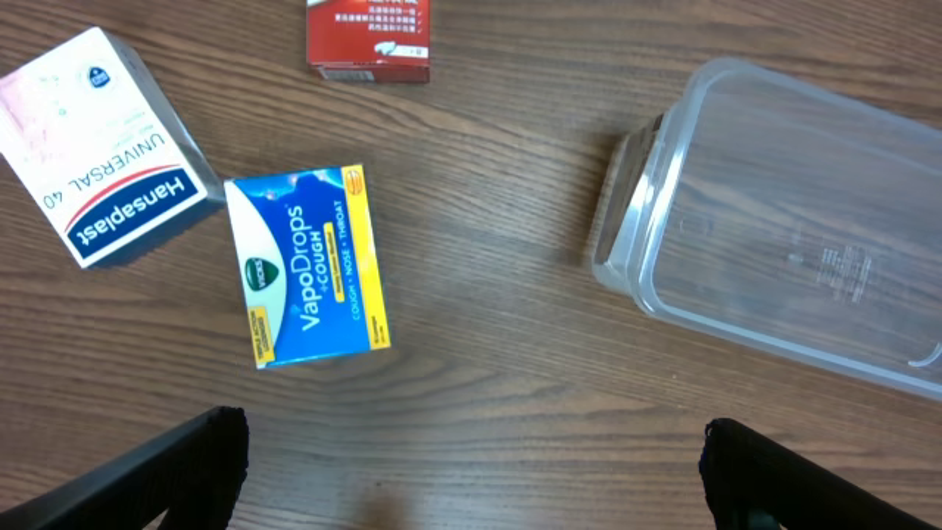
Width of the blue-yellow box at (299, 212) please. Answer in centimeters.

7.7 cm

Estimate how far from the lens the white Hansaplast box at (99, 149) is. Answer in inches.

10.1 in

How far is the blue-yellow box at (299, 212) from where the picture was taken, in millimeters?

279 mm

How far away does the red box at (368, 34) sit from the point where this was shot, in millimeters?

275 mm

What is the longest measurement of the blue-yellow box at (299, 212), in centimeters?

11.0 cm

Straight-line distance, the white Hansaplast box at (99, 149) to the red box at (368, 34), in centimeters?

16.0 cm

